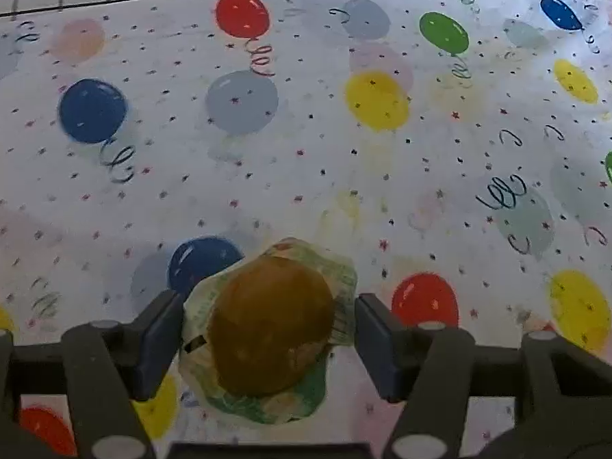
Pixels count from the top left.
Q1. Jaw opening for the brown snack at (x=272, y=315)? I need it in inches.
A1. about 1.4 inches

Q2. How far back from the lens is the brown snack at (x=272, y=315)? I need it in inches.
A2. about 5.7 inches

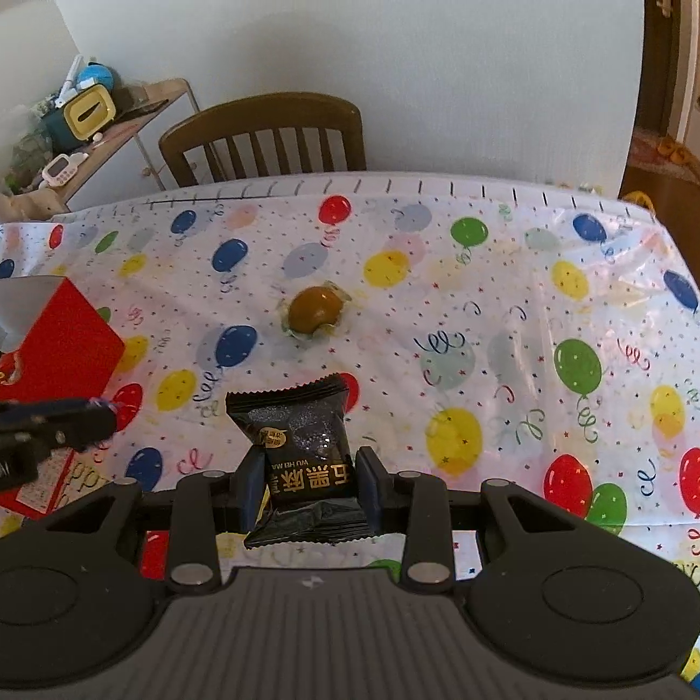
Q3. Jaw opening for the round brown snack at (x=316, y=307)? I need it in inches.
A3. about 1.8 inches

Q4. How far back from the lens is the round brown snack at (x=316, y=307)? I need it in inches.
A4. about 13.0 inches

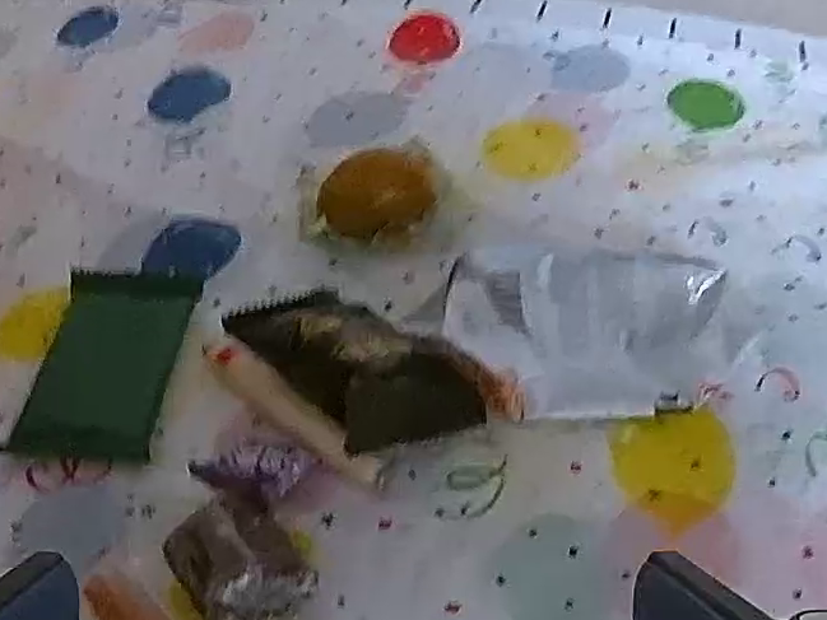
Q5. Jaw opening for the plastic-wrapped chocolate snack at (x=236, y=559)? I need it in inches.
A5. about 1.2 inches

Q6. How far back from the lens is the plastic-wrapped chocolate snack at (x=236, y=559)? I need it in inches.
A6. about 9.8 inches

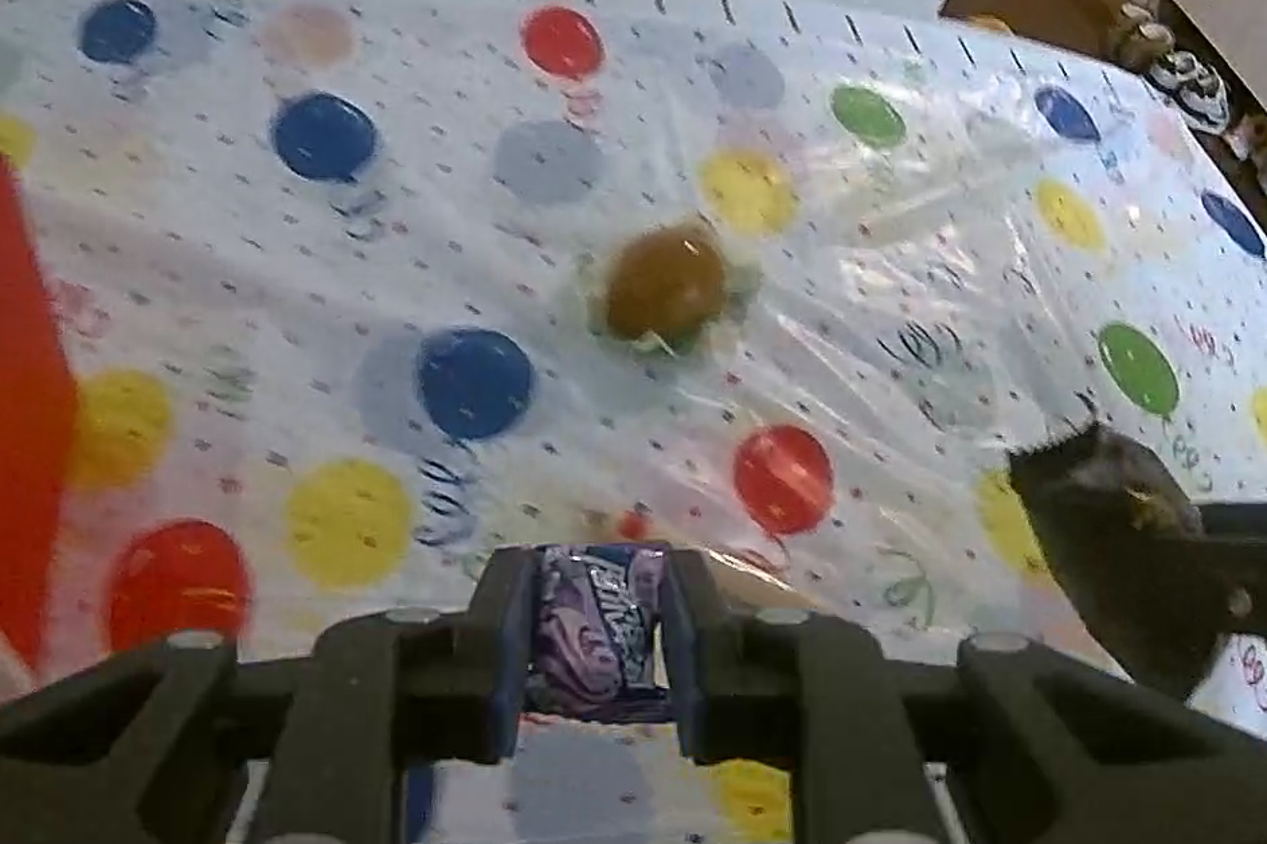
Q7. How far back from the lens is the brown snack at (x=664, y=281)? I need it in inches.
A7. about 13.5 inches

